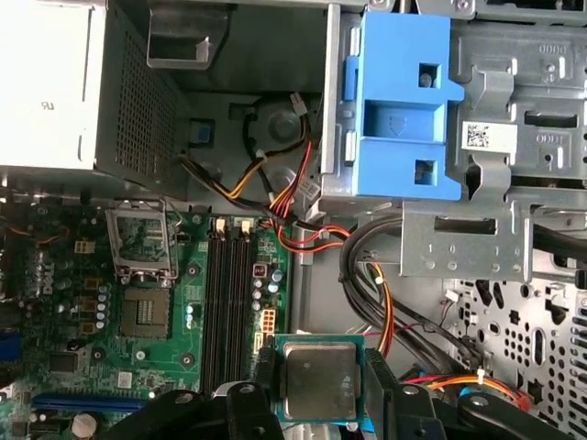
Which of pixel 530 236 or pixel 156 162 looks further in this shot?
pixel 156 162

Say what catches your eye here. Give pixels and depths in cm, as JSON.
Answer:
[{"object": "cpu", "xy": [319, 379], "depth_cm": 15.2}]

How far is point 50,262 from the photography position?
301mm

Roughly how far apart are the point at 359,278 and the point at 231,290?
0.105 m

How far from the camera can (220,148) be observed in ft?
1.046

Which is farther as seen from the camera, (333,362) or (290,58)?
(290,58)

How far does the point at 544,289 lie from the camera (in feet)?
0.691

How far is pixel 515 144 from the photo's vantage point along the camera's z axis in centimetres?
16.5

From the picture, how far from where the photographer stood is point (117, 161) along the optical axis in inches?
7.41

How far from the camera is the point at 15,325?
298mm

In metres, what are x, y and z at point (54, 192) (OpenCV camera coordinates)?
(-0.203, -0.027, 0.304)

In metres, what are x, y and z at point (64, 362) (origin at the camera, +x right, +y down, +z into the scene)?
(-0.190, 0.114, 0.298)

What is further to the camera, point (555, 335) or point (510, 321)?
point (510, 321)

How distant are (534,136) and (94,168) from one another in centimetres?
20.4

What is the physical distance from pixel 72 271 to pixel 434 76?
303 millimetres

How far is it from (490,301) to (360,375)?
0.165 m

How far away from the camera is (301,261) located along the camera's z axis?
311mm

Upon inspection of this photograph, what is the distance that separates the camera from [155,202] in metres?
0.276
